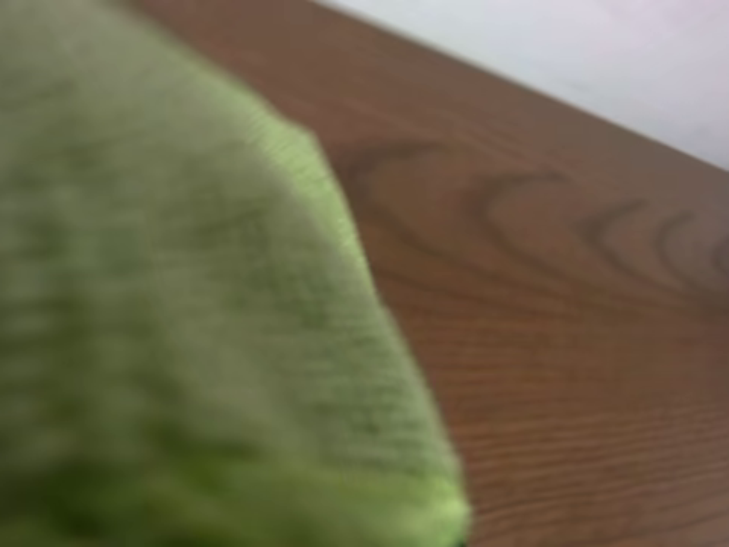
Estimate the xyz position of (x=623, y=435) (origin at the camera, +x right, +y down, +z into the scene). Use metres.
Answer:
(0.154, 0.097, 0.300)

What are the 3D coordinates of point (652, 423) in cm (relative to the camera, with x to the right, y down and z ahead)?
(18.4, 9.6, 32.1)

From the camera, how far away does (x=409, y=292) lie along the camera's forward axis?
0.766ft

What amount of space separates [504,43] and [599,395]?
0.742ft

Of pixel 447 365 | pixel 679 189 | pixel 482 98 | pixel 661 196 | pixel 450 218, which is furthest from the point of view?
pixel 679 189

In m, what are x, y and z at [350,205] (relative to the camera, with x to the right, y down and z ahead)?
(-0.007, -0.031, 0.228)

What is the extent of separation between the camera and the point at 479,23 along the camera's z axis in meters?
0.302

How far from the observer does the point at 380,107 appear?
259 millimetres

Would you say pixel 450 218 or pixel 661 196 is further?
pixel 661 196

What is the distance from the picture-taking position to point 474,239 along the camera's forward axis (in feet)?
0.893

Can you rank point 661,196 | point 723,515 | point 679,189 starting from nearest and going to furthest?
point 723,515 < point 661,196 < point 679,189

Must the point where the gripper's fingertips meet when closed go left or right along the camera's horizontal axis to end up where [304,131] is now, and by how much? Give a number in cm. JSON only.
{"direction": "left", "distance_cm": 2.2}

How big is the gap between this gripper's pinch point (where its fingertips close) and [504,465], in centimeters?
17.0

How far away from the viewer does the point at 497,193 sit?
0.296 m

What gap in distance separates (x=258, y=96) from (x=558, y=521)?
249 mm

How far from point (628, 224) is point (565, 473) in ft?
0.677

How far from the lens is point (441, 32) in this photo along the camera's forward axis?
29.8 centimetres

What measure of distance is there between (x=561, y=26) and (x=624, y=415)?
246 mm

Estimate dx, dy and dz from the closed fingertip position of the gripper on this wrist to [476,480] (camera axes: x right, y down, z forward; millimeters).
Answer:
(56, 60, 130)

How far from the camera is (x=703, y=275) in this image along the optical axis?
0.432 metres

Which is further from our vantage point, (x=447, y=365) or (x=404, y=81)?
(x=404, y=81)

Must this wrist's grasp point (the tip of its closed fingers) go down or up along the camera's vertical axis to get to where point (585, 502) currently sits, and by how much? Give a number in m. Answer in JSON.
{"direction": "down", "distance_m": 0.087}

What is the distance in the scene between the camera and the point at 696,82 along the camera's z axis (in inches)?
15.48

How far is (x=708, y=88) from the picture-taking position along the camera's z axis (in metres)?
0.404

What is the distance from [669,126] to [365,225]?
0.362 m

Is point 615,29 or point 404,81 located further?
point 615,29

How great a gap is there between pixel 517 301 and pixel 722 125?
336 mm
